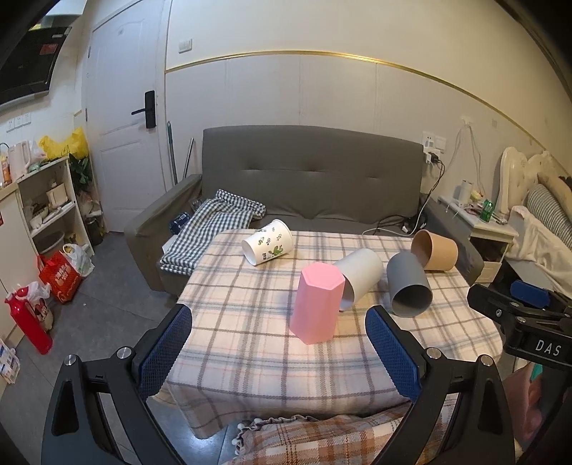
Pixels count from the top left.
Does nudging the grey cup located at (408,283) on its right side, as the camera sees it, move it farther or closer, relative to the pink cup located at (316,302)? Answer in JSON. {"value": "closer"}
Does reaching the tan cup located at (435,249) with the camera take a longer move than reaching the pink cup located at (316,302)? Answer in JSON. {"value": "yes"}
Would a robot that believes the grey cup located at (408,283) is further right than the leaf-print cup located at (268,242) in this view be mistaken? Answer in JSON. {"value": "no"}
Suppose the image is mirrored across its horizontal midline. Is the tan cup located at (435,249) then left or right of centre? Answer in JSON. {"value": "right"}
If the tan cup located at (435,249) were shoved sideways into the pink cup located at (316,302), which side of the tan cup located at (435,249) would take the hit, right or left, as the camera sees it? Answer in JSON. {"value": "left"}
